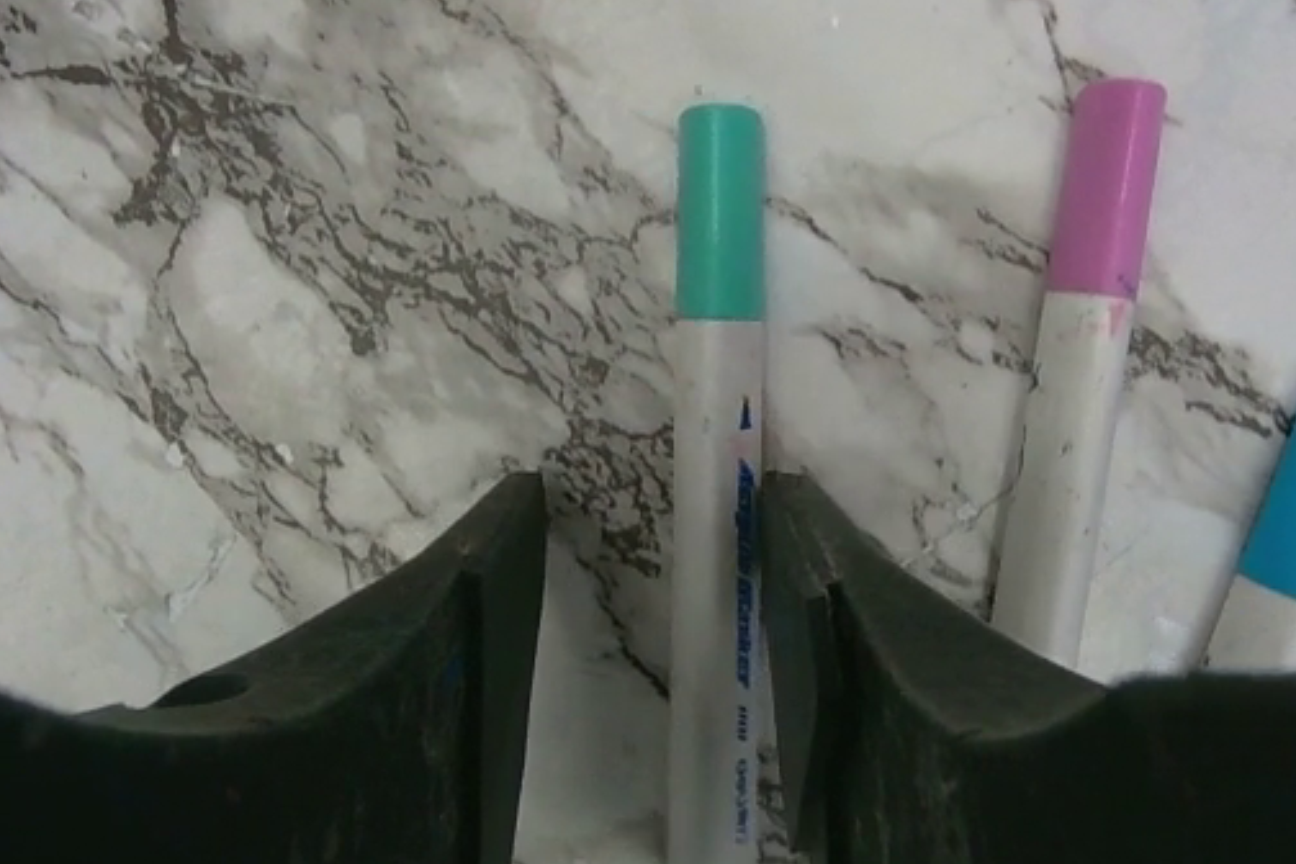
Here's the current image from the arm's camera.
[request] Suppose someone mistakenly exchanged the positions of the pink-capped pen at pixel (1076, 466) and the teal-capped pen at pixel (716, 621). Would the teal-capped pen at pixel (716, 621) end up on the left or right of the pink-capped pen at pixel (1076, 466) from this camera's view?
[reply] right
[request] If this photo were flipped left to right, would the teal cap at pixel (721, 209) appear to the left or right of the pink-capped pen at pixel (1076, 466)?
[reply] right
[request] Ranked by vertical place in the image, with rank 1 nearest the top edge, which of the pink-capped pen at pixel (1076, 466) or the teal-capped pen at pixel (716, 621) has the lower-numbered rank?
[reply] the pink-capped pen
